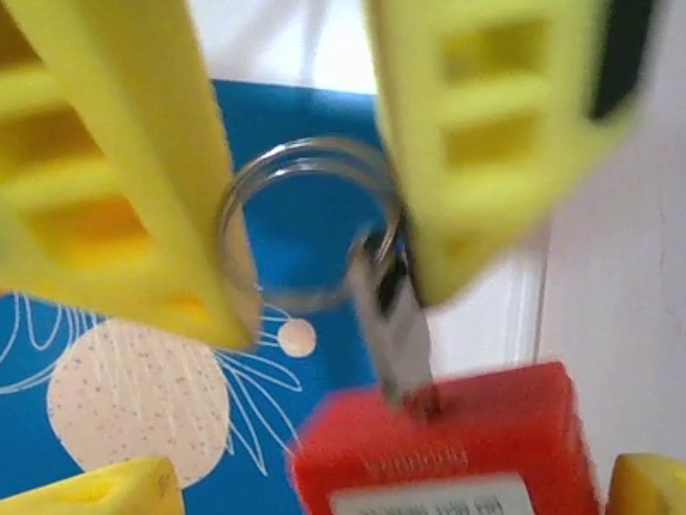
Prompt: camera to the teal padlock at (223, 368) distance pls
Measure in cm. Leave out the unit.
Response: No teal padlock visible.

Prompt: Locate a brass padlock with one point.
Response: No brass padlock in this image.

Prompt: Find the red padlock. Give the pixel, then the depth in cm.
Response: (460, 514), 9cm

